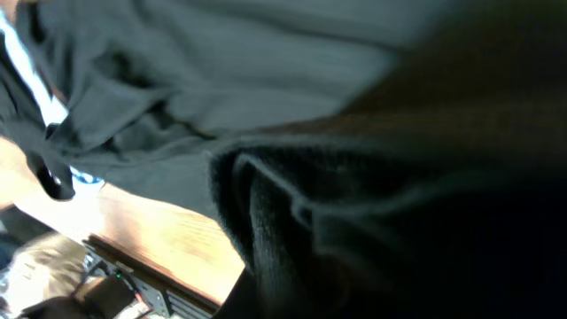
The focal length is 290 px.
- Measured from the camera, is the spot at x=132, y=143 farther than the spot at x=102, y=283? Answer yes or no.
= No.
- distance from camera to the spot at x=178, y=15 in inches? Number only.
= 9.6
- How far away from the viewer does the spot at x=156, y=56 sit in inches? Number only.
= 10.4
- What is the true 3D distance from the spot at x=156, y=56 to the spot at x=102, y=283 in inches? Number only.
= 16.7
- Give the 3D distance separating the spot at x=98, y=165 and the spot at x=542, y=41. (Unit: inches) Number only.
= 15.5
